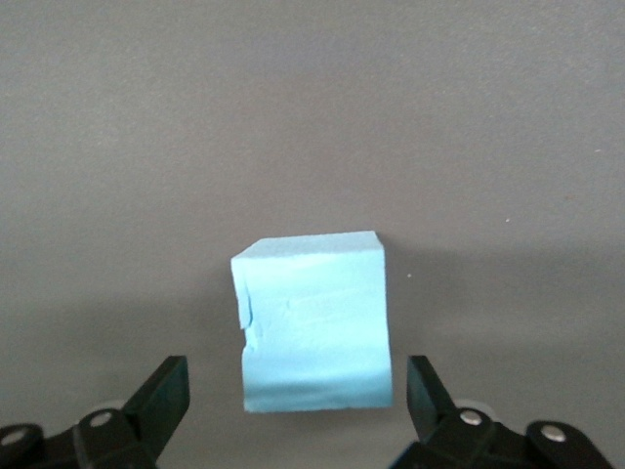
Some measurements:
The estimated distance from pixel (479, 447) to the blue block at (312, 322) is 7 cm.
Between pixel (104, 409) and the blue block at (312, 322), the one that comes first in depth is pixel (104, 409).
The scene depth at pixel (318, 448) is 21 cm.
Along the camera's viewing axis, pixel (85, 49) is 19 cm out.
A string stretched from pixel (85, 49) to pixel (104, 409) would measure 17 cm.
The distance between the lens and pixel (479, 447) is 9 cm.
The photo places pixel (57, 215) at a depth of 20 cm.
